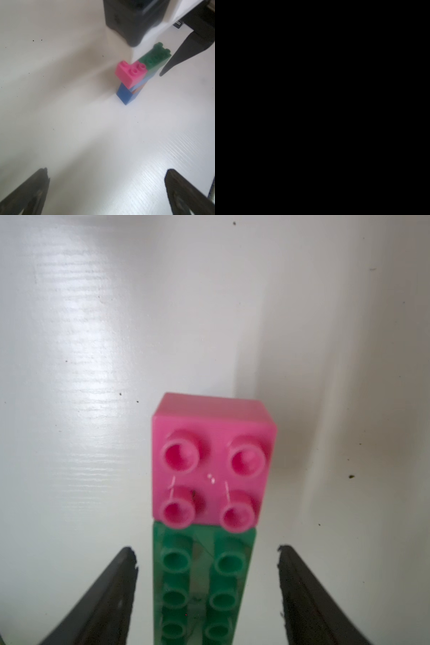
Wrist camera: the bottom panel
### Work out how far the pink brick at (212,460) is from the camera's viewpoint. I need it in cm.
Approx. 7.6 centimetres

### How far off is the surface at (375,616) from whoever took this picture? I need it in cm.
Approx. 27.0 centimetres

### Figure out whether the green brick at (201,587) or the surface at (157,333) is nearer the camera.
The green brick at (201,587)

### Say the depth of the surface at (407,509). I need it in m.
Approx. 0.210 metres

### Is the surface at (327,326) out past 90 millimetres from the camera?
Yes

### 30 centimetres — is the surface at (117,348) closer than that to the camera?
Yes

